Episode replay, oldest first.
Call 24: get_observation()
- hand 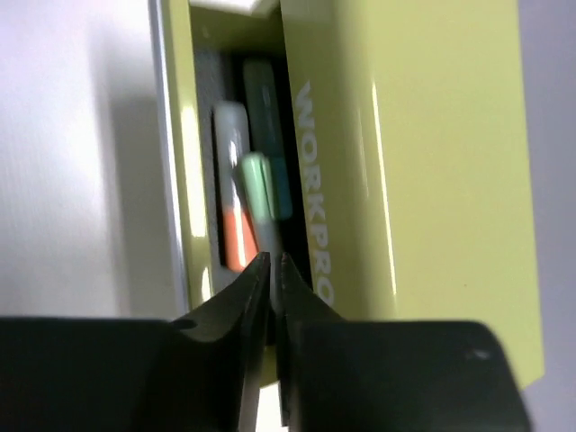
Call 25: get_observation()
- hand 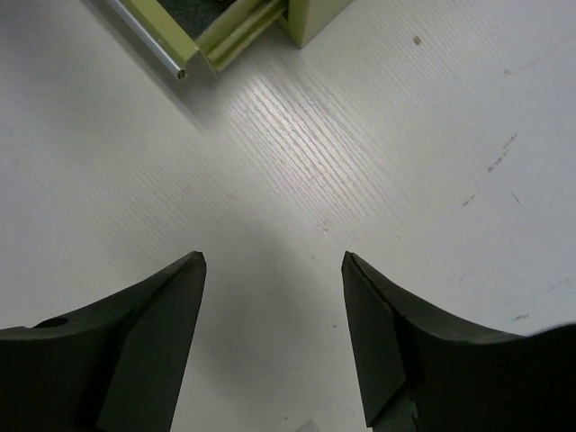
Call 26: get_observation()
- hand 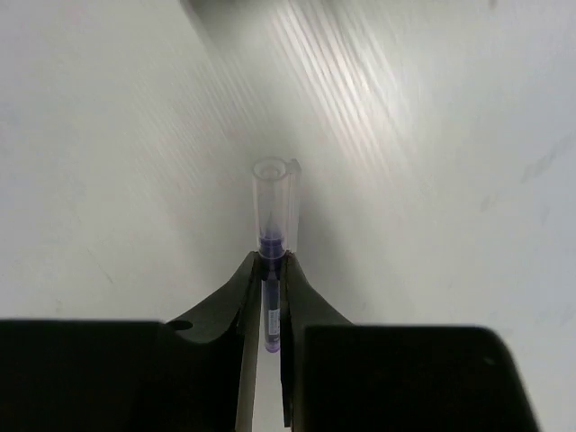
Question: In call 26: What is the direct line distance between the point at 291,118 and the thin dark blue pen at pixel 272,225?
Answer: Best guess: 12.1 centimeters.

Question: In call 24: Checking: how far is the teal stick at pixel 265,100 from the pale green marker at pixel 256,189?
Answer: The distance is about 6.7 centimeters.

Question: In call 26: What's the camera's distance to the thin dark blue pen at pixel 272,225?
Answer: Roughly 13.8 centimeters.

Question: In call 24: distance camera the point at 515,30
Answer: 21.8 centimeters.

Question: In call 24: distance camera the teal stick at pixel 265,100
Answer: The depth is 25.4 centimeters.

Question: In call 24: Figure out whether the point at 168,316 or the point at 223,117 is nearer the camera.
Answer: The point at 223,117 is closer to the camera.

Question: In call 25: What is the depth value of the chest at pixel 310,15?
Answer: It's roughly 21.2 centimeters from the lens.

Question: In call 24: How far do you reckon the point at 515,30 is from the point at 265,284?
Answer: About 22.8 centimeters.

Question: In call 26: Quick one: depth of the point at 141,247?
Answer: I'd say 26.9 centimeters.

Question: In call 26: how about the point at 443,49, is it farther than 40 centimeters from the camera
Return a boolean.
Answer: False

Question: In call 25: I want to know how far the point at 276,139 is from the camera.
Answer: I'd estimate 26.3 centimeters.

